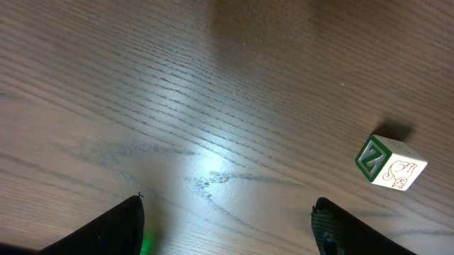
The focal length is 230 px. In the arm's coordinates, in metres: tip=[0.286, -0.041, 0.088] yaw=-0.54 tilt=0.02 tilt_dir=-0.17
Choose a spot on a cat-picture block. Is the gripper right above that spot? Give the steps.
Cat-picture block: pixel (391, 165)
Where the gripper would land: (226, 115)
Offset right in the image ≈ 0.123 m
Offset up in the image ≈ -0.026 m
Image right, in the arm's axes = (cos(yaw), sin(yaw)) = (cos(-0.54), sin(-0.54)) = (0.858, -0.514)
Image up, in the arm's axes = (-sin(yaw), cos(yaw)) = (0.514, 0.858)
Move = offset right * image right + offset up * image up = 0.123 * (0.858, -0.514) + (-0.026) * (0.514, 0.858) = (0.092, -0.086) m
Target = tip + move = (0.286, -0.041) + (0.092, -0.086) = (0.378, -0.127) m
Distance to move = sqrt(0.092^2 + (-0.086)^2) = 0.126 m
Lined up (within 0.02 m)? 0.126 >= 0.02, so no
